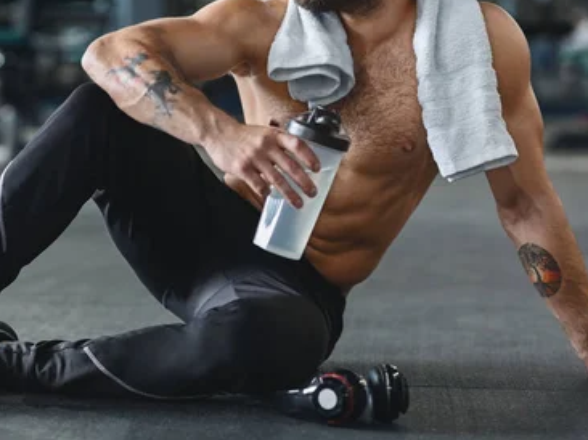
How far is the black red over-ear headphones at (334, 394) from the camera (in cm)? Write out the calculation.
Opposite edges: (275, 397), (409, 394)
Real size: about 17.0 cm
Size in the image = sqrt((409 - 275)^2 + (397 - 394)^2) = 134 px
Focal length: about 1360 px
Depth = focal length * real size / size in the image = 1360 * 17.0 / 134 = 172.5 cm
